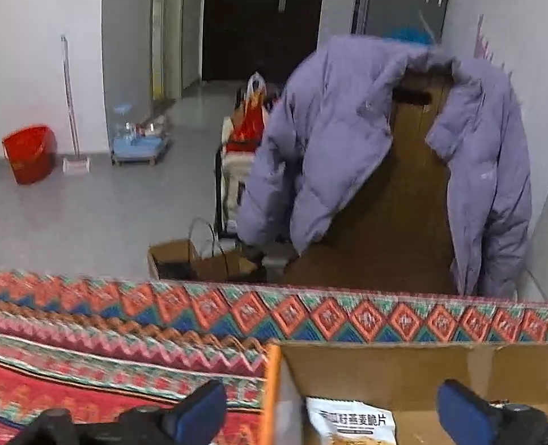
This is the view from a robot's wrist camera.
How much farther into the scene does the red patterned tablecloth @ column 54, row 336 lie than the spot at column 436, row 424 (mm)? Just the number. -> 65
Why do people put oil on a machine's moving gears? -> Oil reduces friction, so the gears turn smoothly and wear down more slowly.
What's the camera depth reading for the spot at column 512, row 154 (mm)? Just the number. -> 863
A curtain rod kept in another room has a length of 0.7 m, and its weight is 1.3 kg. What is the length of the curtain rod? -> The curtain rod is 0.7 m long.
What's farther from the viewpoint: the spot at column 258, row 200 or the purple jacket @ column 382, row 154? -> spot at column 258, row 200
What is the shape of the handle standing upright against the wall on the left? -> Long, thin and straight
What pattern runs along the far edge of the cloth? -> A row of red diamond shapes runs along the far edge of the cloth.
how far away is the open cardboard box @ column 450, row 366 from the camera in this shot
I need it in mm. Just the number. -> 261
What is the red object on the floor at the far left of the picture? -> A red plastic bucket or basin
